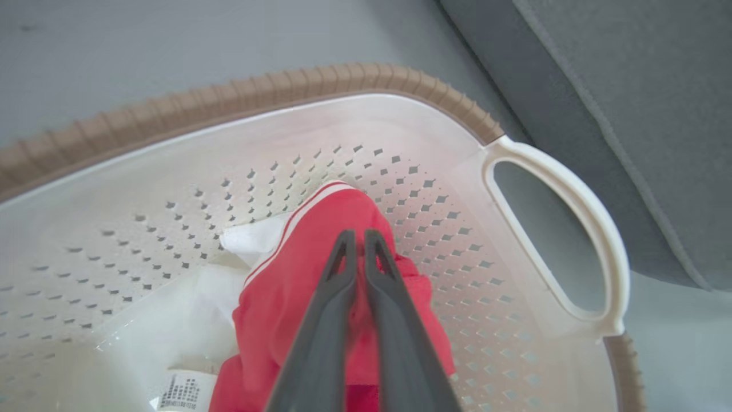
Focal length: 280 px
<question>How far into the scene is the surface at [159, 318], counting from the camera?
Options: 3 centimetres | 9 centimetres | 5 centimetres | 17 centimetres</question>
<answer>17 centimetres</answer>
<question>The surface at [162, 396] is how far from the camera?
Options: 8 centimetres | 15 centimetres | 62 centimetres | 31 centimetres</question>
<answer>15 centimetres</answer>
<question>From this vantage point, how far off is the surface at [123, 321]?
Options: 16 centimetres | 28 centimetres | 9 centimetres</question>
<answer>16 centimetres</answer>
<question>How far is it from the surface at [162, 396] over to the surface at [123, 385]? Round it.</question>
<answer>2 centimetres</answer>
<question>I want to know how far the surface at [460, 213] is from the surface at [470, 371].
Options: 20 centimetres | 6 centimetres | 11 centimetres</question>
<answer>11 centimetres</answer>
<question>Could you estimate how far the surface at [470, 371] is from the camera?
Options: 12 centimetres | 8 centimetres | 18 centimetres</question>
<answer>18 centimetres</answer>
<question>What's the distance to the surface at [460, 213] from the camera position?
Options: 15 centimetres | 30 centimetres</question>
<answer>15 centimetres</answer>
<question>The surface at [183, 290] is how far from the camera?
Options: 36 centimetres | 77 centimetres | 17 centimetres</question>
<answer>17 centimetres</answer>
